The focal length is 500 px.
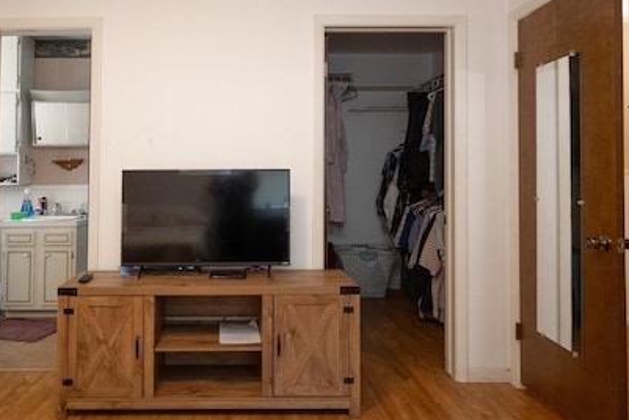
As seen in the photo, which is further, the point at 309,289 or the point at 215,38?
the point at 215,38

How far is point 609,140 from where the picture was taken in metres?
2.11

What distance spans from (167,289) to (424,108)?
311 centimetres

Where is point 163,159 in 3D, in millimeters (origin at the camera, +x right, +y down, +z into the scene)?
(-866, -288, 2866)

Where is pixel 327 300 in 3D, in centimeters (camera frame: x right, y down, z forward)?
(6, 44, 239)

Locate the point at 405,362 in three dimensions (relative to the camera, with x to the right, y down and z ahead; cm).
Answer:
(58, 98, 319)

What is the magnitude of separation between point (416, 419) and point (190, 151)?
187cm

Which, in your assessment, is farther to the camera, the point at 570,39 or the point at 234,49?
the point at 234,49

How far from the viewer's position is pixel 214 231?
8.64ft

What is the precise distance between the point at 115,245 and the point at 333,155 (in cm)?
223

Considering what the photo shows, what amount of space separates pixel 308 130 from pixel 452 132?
0.83m

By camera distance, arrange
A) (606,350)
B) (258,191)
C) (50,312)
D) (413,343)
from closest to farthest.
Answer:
(606,350)
(258,191)
(413,343)
(50,312)

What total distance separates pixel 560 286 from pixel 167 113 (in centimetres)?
227

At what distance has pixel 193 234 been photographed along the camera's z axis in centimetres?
262

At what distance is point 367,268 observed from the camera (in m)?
5.02

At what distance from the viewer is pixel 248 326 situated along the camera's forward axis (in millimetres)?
2656

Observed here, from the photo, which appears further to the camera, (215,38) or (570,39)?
(215,38)

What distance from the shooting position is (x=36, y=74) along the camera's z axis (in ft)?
15.5

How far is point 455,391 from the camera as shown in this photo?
9.01 ft

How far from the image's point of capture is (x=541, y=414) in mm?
2469

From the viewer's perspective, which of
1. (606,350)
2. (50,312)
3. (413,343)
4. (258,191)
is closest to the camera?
(606,350)

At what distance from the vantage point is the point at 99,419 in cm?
233

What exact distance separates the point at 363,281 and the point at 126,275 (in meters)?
2.85
